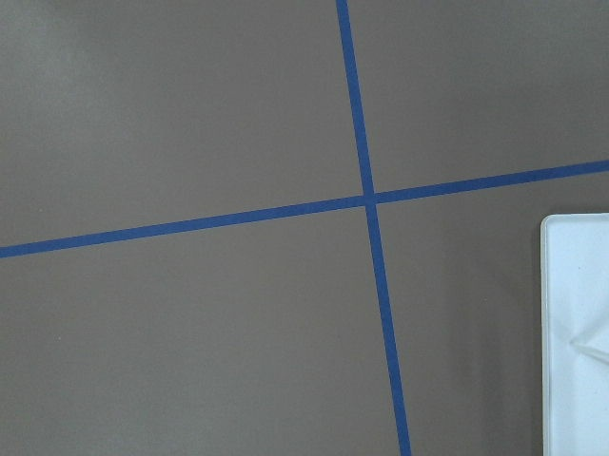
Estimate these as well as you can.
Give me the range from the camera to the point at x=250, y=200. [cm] 41 centimetres
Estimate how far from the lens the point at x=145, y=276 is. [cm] 42 centimetres
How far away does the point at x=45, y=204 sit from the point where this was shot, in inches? 17 inches
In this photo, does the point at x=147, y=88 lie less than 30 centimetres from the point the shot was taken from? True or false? false
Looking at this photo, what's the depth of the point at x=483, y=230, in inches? 16 inches
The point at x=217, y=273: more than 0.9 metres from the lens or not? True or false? false
